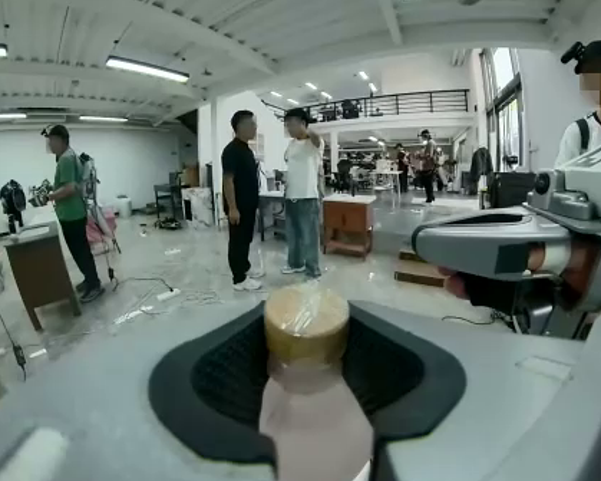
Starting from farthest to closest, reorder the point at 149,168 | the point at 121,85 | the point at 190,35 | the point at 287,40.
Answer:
the point at 149,168
the point at 121,85
the point at 287,40
the point at 190,35

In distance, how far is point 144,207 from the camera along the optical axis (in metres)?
5.224

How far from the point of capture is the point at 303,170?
1.873m

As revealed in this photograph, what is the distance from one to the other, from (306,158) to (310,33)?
171.1 centimetres

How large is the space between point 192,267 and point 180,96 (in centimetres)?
384.5

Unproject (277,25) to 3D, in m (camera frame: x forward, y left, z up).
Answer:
(1.674, 0.263, 2.367)

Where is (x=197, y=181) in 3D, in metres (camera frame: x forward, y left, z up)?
(4.543, 2.382, 1.290)

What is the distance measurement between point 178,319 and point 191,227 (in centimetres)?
284.7

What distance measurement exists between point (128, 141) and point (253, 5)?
512.9cm

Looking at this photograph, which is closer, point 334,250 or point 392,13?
point 392,13

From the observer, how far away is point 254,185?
6.227 feet

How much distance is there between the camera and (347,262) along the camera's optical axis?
105.33 inches

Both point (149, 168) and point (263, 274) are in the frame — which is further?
point (149, 168)

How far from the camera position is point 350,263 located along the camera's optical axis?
2.654m

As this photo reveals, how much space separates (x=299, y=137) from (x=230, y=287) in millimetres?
1610

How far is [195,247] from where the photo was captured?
308.3 cm

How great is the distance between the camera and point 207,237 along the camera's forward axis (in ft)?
11.632

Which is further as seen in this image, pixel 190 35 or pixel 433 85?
pixel 433 85

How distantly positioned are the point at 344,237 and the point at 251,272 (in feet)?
4.442

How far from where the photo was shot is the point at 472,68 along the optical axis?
412.5cm

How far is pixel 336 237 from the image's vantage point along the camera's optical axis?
306.9 centimetres

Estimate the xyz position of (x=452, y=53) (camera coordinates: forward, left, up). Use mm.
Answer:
(4320, -4853, 5559)

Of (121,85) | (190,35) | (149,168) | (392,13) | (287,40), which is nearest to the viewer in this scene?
(392,13)
